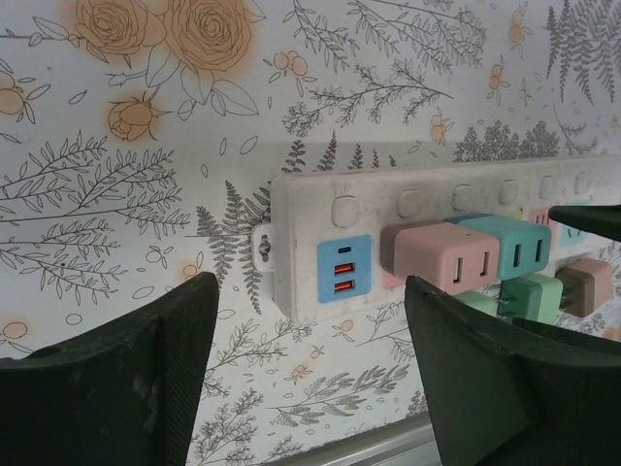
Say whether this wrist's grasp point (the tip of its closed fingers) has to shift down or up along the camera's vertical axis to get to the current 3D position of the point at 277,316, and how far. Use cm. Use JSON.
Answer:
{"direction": "down", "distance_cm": 3.0}

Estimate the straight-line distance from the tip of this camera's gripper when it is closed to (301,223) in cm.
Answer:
4.4

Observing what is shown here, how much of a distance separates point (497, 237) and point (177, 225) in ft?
0.524

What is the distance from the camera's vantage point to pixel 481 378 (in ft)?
0.261

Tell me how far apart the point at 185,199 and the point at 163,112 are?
42 mm

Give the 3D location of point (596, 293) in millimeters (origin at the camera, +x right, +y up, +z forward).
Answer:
(258, -53, 335)

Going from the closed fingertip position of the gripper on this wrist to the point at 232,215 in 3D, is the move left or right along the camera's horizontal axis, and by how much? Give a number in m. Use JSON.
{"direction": "left", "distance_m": 0.041}

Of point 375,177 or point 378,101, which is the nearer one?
point 375,177

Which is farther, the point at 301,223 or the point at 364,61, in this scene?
the point at 364,61

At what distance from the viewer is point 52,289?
17.1 cm

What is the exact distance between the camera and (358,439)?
281 millimetres

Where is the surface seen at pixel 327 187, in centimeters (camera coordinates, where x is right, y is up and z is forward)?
(1.0, 2.3, 18.8)

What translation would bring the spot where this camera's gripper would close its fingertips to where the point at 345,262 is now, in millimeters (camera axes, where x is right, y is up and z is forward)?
(20, 3, 53)

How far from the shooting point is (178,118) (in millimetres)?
179

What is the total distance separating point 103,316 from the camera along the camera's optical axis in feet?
0.600

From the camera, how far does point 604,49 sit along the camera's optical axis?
312mm

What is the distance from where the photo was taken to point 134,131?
17.2 cm

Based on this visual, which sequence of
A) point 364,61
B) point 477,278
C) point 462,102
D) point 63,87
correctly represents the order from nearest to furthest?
point 63,87 → point 477,278 → point 364,61 → point 462,102

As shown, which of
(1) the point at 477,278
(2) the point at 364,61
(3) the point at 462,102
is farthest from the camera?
(3) the point at 462,102

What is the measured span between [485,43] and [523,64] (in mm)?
43

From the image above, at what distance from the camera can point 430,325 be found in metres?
0.114

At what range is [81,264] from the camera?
0.174 m

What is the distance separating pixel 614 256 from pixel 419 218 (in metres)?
0.308

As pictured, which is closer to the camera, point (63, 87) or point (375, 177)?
point (63, 87)

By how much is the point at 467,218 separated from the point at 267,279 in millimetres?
128

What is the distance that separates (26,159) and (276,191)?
4.27 inches

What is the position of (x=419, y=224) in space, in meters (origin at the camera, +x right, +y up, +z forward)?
(0.063, 0.005, 0.214)
